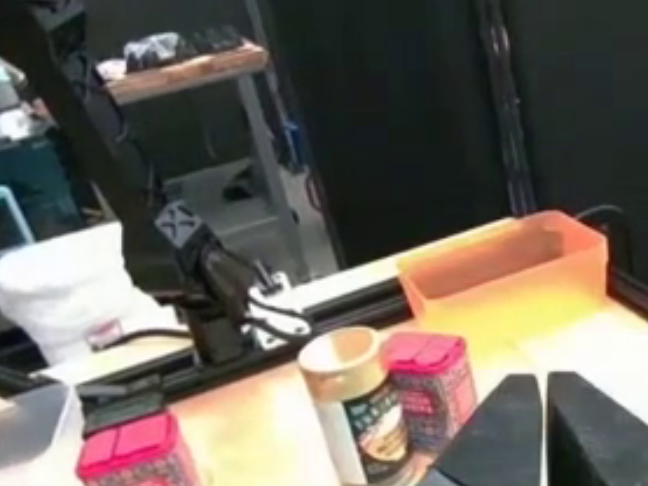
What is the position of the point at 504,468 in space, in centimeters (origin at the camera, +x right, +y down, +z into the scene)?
(1.8, 2.2, 7.2)

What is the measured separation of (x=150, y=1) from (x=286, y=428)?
11.942 ft

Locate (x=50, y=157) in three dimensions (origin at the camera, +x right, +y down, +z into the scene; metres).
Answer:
(-0.832, -0.263, 2.572)

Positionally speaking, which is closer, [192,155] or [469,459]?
[469,459]

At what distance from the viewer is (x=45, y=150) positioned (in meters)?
2.567

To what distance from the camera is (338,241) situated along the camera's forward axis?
68.96 inches

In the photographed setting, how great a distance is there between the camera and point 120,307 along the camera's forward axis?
221.3 cm

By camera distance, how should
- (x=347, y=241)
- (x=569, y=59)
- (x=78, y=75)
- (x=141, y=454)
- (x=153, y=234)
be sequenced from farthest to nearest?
1. (x=347, y=241)
2. (x=569, y=59)
3. (x=153, y=234)
4. (x=78, y=75)
5. (x=141, y=454)

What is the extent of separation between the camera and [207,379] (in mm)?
758

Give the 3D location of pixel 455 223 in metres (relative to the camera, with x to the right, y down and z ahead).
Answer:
(0.271, -0.041, 1.543)

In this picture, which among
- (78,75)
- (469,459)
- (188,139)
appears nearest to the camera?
(469,459)

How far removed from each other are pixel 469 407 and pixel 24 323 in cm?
195.7

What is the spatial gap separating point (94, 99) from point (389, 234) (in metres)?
1.045

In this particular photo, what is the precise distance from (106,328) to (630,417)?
2.249 metres

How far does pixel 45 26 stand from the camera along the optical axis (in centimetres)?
61.6

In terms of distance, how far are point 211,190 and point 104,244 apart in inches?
62.06

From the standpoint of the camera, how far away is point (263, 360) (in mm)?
765

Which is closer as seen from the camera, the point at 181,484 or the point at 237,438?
the point at 181,484

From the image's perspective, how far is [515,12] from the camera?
1327mm

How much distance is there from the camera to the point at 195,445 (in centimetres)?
67.5

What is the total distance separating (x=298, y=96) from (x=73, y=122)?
3.336 ft

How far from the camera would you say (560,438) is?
0.082 meters

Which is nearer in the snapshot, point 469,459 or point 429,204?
point 469,459
